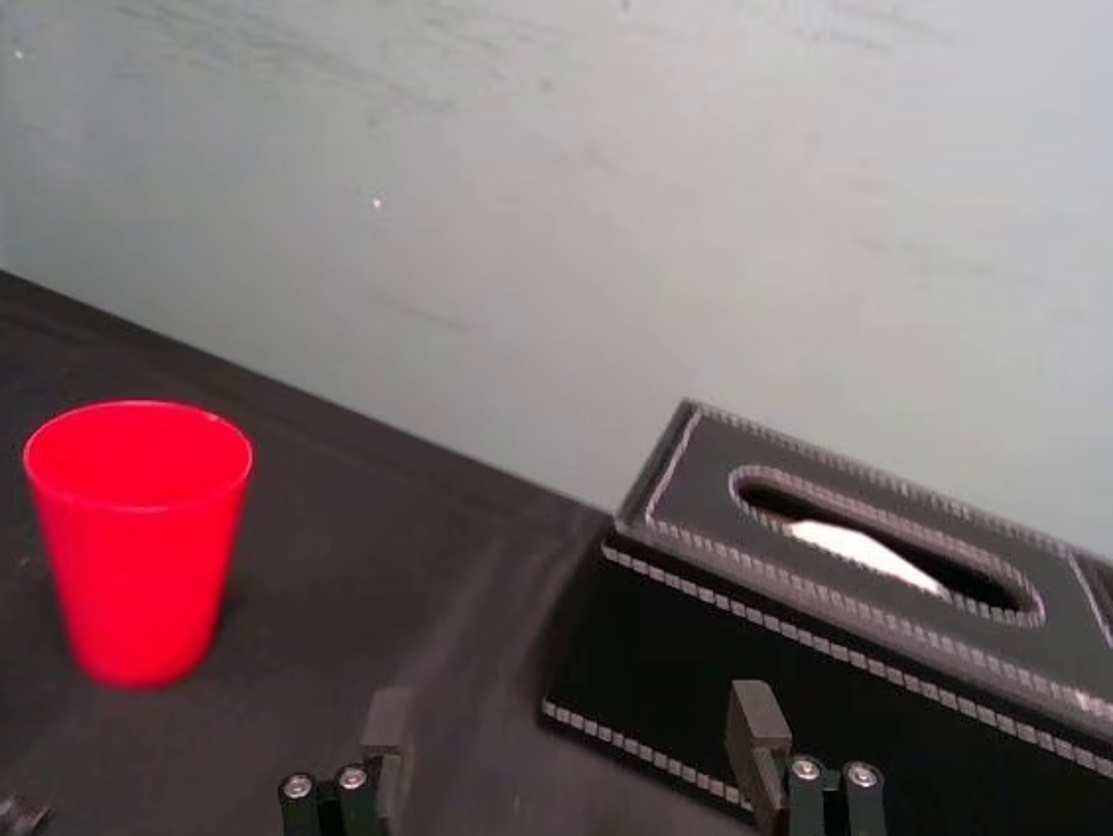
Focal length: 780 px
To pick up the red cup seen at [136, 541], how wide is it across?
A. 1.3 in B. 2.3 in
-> B
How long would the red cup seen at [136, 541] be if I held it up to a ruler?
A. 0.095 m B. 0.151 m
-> A
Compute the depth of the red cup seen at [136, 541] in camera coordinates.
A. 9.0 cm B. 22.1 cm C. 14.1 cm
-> B
